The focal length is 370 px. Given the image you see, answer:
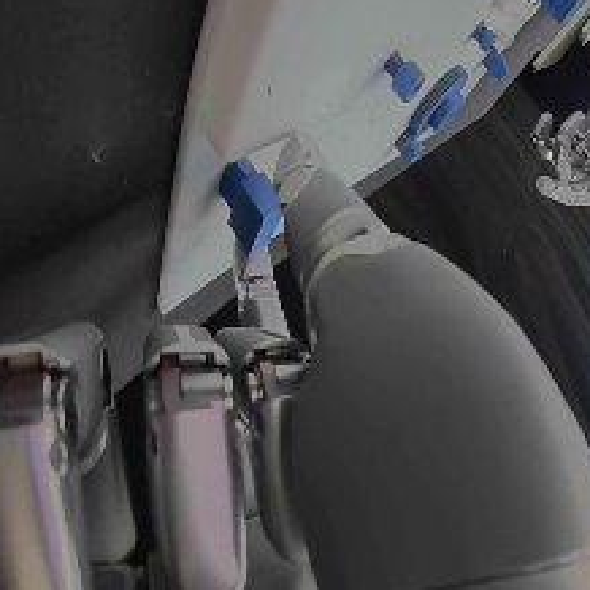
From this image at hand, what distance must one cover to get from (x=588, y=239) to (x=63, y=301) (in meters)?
2.535

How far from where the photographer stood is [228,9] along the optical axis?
0.256ft

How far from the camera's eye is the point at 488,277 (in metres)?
1.003

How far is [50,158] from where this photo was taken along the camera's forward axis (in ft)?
0.267

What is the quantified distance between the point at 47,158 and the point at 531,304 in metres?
1.342

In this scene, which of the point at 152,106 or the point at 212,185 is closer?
the point at 152,106

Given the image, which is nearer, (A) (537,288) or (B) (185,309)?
(B) (185,309)

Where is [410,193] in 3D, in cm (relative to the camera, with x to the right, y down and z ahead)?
(31.5, -22.6, 95.9)

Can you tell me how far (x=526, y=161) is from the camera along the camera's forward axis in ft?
5.280

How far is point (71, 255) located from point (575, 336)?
64.81 inches

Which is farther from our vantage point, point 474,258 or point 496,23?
point 474,258

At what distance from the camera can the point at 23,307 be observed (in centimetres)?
11.0

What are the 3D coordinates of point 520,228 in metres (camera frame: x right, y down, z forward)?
(0.891, -0.213, 1.258)

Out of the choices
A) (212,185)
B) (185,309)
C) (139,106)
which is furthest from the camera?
(185,309)

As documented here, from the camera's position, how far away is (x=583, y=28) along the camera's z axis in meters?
1.357

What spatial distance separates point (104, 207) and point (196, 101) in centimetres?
4.2

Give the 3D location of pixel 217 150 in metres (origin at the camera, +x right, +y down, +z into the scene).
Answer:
(-0.024, -0.035, 0.106)

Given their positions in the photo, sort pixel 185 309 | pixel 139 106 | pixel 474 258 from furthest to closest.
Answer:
pixel 474 258 > pixel 185 309 > pixel 139 106

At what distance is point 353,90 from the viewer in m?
0.133

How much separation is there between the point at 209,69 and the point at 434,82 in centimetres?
21.9

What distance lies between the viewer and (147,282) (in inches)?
6.78

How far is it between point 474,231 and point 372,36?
1.103 metres

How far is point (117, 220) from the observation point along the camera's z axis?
0.122m
